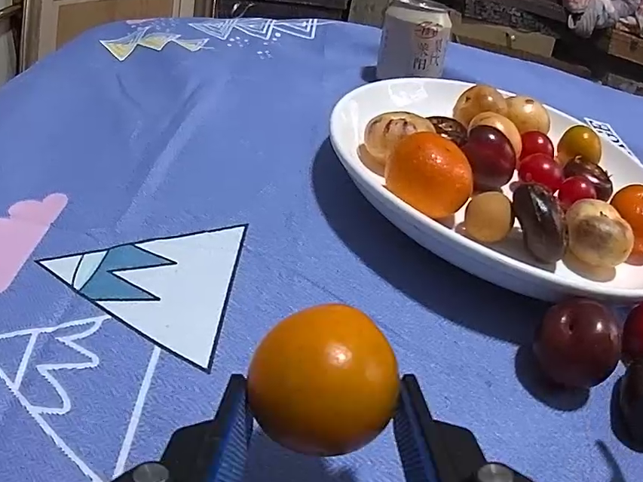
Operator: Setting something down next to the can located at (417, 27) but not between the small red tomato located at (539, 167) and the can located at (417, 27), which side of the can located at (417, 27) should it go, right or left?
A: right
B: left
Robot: B: left
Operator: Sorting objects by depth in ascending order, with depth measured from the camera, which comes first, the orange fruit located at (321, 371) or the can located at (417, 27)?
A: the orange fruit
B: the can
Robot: A: the orange fruit
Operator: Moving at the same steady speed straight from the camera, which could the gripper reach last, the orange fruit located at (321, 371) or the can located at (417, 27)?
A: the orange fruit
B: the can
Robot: B: the can
